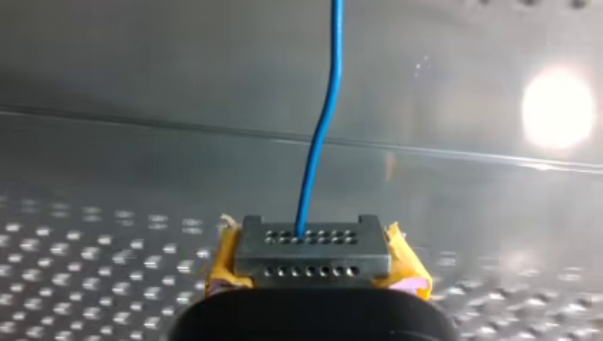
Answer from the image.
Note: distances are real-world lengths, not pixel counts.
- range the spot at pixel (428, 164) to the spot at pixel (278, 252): 12.5 centimetres
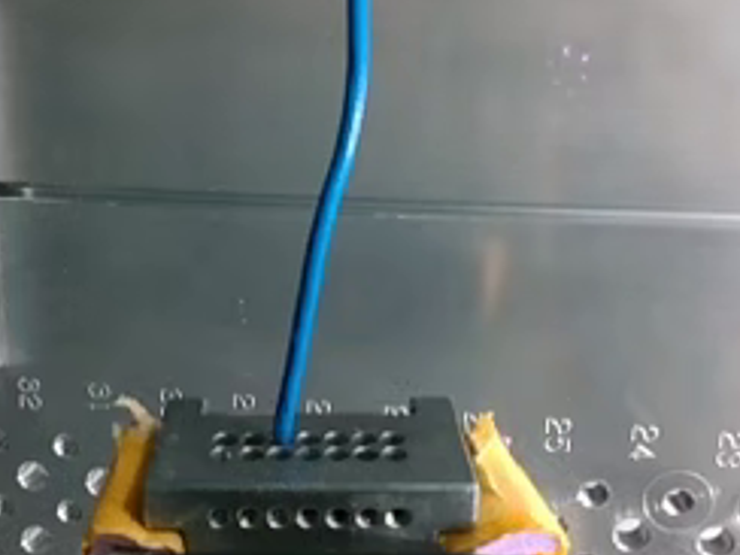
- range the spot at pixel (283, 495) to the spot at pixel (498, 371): 13.1 centimetres
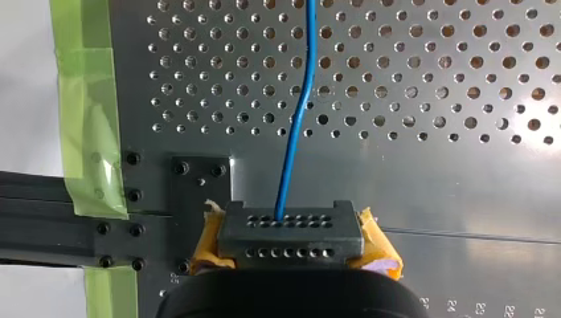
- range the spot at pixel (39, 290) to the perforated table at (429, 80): 37.4 centimetres
